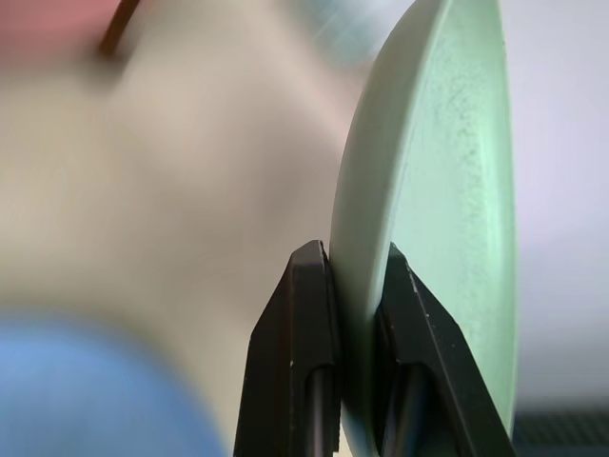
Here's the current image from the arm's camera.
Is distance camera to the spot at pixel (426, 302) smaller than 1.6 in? no
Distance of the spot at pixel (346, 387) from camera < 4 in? yes
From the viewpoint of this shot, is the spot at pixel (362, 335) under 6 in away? yes
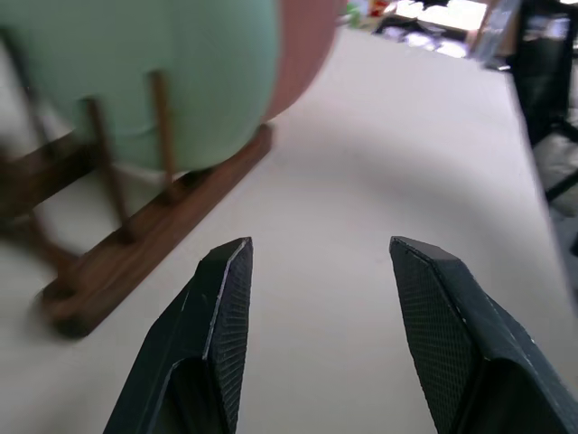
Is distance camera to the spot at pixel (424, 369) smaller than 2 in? no
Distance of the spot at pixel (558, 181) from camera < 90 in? yes
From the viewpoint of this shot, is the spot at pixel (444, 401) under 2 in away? no
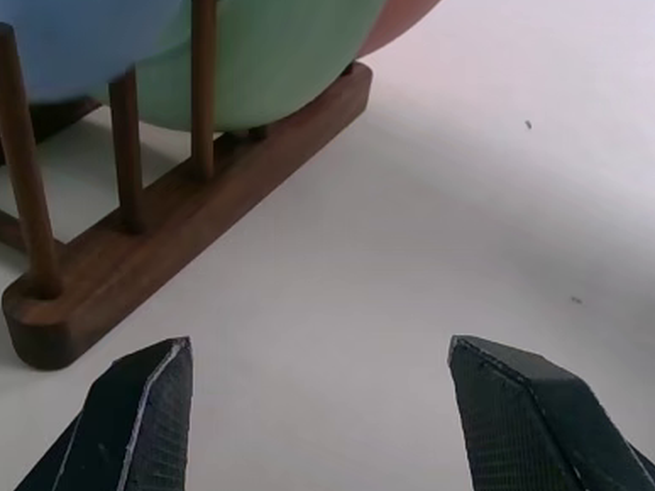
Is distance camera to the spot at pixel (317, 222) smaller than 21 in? yes
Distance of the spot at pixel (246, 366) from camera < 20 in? yes
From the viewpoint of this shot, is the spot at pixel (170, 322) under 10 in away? yes
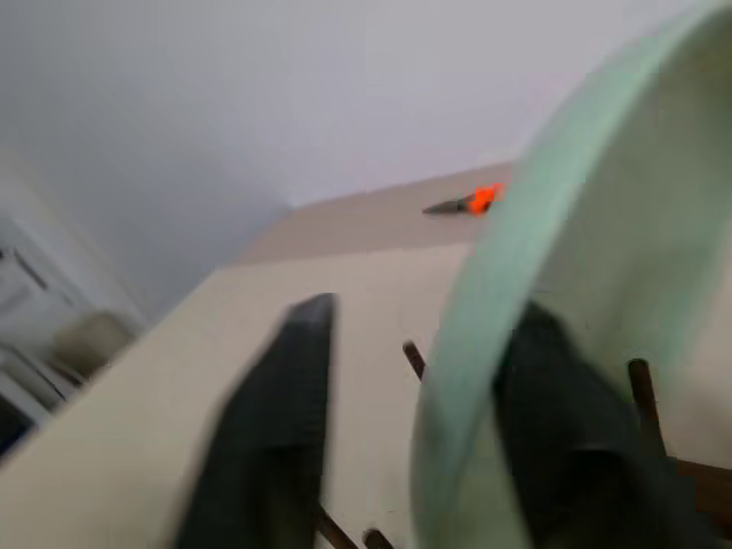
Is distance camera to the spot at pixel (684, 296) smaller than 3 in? no
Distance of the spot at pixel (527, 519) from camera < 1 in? no
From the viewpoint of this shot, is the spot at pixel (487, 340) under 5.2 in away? yes
